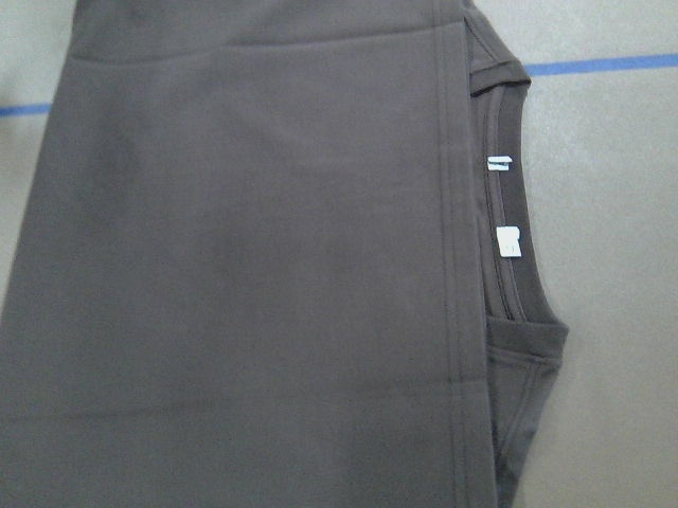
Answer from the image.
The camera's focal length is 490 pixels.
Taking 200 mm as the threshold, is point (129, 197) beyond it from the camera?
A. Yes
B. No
A.
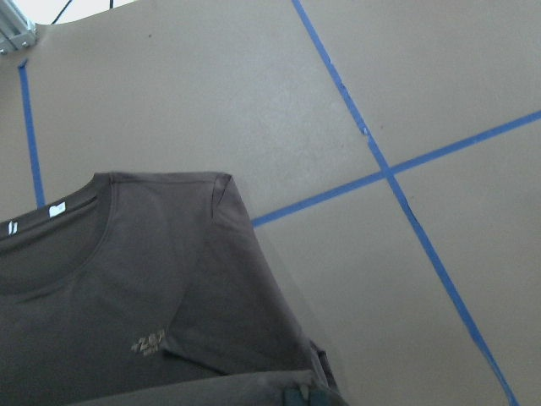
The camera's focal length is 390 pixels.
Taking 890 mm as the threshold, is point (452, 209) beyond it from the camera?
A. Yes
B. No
B.
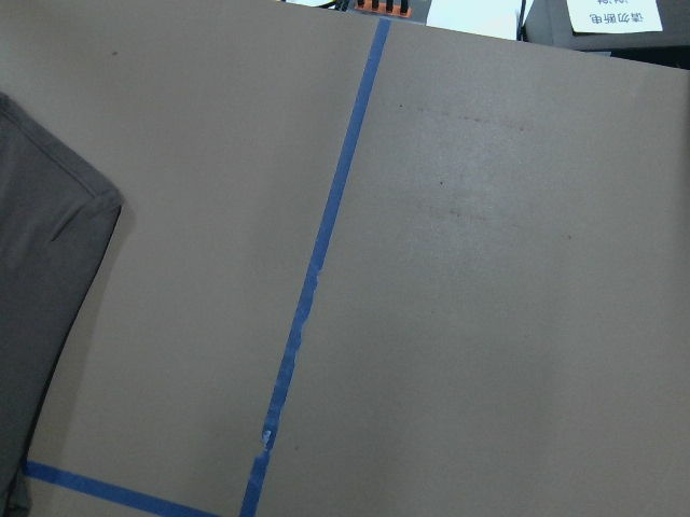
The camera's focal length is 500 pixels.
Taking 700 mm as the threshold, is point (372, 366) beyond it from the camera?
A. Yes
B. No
B.
